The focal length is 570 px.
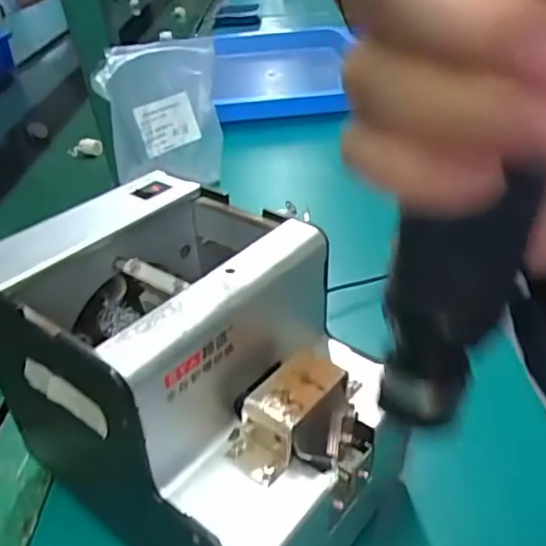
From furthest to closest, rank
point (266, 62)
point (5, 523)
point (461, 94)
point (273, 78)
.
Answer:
point (266, 62) > point (273, 78) > point (5, 523) > point (461, 94)

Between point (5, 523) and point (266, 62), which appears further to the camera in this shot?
point (266, 62)

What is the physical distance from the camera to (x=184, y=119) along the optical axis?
1.983ft

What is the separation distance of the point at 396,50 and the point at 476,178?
0.104ft

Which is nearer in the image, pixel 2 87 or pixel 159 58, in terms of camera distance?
pixel 159 58

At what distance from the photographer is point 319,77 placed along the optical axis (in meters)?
1.017

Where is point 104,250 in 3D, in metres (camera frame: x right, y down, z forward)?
(-0.084, -0.011, 0.284)

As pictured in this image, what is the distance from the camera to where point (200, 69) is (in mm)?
607

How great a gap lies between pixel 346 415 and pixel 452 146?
0.547 ft

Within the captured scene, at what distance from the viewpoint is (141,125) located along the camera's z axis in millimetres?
569

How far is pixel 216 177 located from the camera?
68.1 centimetres

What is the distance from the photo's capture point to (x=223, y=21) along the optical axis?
1461mm

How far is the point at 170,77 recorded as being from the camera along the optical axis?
1.964ft

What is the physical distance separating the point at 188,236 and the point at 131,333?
0.393 feet

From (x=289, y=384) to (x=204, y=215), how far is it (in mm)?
116

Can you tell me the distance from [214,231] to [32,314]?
11.4 centimetres

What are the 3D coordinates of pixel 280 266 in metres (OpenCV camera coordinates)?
(0.003, -0.003, 0.254)

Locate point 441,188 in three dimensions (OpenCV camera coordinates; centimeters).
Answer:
(3.6, -1.8, 12.2)

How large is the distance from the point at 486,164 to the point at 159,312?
0.147 m

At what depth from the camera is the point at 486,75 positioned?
0.358 ft

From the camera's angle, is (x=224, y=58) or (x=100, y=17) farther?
(x=224, y=58)

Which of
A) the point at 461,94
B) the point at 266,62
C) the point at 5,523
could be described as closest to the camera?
the point at 461,94

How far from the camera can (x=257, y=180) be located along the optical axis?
0.694 metres
